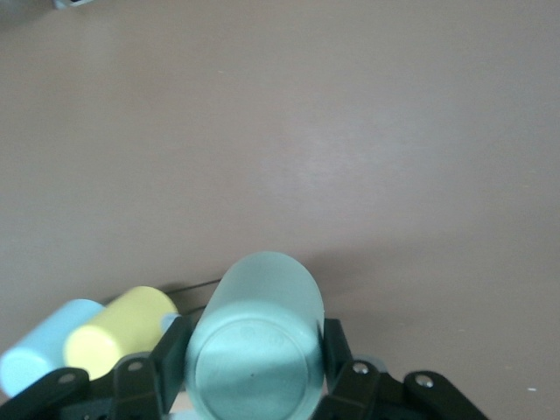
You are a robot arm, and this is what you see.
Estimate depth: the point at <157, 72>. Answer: The depth is 17.4in.
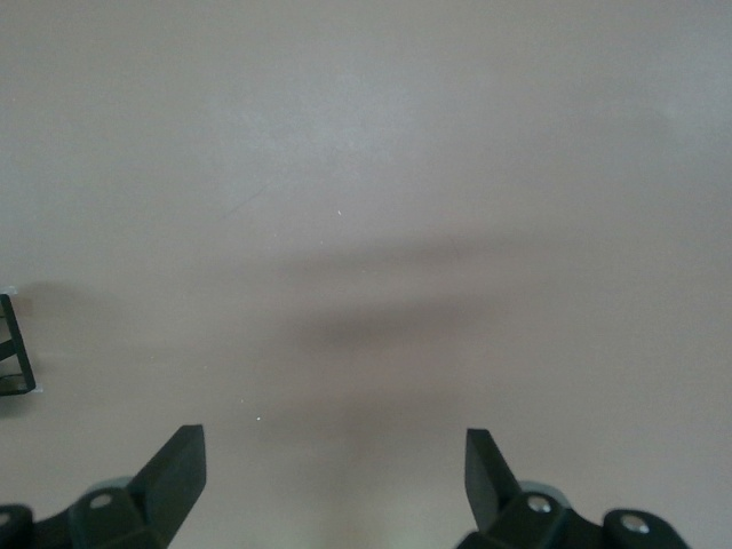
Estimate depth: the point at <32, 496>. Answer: The depth is 24.1in.
